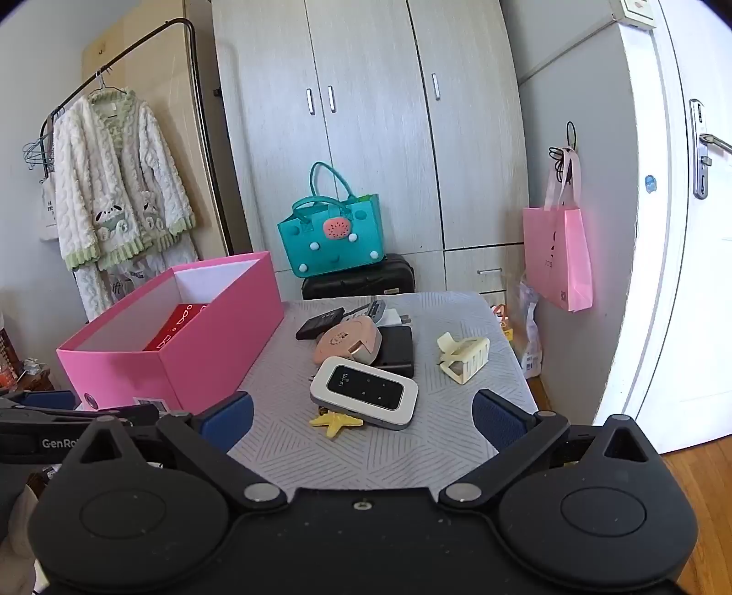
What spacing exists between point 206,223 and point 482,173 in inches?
43.48

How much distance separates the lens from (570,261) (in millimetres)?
714

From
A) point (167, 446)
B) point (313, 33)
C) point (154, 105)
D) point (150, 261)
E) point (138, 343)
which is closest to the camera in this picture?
point (167, 446)

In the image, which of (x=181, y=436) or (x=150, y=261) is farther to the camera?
(x=150, y=261)

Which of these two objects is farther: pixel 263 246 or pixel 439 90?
pixel 263 246

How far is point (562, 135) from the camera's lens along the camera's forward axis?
2.492 ft

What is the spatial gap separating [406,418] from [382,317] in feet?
0.597

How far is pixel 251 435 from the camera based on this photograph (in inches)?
12.05

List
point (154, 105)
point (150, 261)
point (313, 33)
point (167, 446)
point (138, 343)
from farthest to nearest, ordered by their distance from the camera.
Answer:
point (150, 261) > point (154, 105) > point (313, 33) > point (138, 343) > point (167, 446)

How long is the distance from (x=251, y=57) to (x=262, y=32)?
0.358 ft

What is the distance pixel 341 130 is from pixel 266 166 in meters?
0.291

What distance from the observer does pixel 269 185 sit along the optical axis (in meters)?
1.114

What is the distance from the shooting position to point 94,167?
0.780m

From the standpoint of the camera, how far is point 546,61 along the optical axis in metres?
0.689

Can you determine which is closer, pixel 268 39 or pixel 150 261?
pixel 268 39

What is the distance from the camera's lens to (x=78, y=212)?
29.18 inches

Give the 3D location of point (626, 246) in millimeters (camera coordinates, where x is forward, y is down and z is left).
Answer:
(550, -150, -567)

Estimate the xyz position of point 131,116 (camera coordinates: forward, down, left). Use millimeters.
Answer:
(884, -744, 850)

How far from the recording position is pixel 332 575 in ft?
0.126

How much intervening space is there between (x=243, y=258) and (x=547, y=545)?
20.76 inches

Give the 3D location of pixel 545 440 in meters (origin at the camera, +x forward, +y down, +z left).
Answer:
(0.071, 0.030, -0.045)

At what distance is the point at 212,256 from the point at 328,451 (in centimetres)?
129.9

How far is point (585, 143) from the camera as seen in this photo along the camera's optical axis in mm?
636
